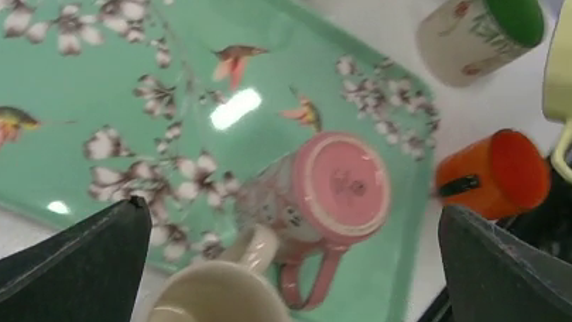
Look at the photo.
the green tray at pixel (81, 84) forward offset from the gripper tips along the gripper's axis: 24.6 cm
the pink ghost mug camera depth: 39.7 cm
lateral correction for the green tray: left: 18.6 cm
